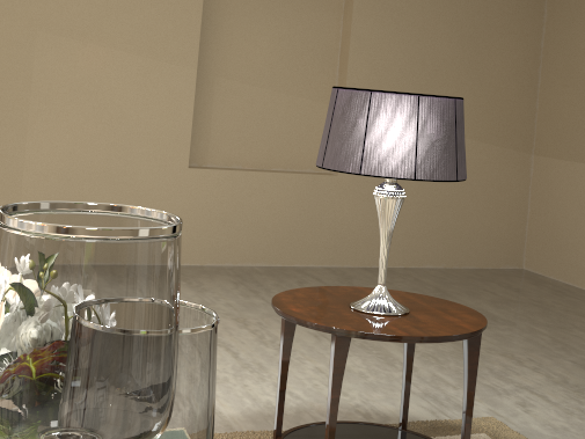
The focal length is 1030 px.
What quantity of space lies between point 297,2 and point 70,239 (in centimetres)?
566

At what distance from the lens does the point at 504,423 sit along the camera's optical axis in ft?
12.9

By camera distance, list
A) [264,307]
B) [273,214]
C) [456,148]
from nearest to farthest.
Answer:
1. [456,148]
2. [264,307]
3. [273,214]

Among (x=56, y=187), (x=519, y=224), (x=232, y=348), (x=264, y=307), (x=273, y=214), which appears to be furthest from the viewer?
(x=519, y=224)

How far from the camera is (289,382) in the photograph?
4.21 m

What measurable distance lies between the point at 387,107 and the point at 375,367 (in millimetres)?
1825

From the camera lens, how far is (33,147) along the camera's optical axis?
19.9 feet

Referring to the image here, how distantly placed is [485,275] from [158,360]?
19.7 feet

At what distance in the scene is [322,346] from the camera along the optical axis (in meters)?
4.82

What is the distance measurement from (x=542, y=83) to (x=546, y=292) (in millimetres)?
1584

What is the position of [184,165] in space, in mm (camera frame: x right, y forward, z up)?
(-671, 6436, 341)

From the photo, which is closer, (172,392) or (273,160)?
(172,392)

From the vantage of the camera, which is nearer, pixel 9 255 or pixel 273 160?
pixel 9 255

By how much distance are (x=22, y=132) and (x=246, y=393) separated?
271 centimetres

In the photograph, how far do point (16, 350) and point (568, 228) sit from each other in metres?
6.18

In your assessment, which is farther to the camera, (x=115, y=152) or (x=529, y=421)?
(x=115, y=152)

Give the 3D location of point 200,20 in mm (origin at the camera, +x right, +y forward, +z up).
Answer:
(-574, 6327, 1239)

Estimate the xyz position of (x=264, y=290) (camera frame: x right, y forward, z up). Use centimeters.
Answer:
(-16, 598, -40)

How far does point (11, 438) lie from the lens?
4.15ft

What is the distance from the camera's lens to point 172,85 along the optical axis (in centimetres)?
632

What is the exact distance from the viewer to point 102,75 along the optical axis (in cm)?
616

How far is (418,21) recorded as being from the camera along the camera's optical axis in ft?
22.6

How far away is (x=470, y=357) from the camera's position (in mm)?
3170
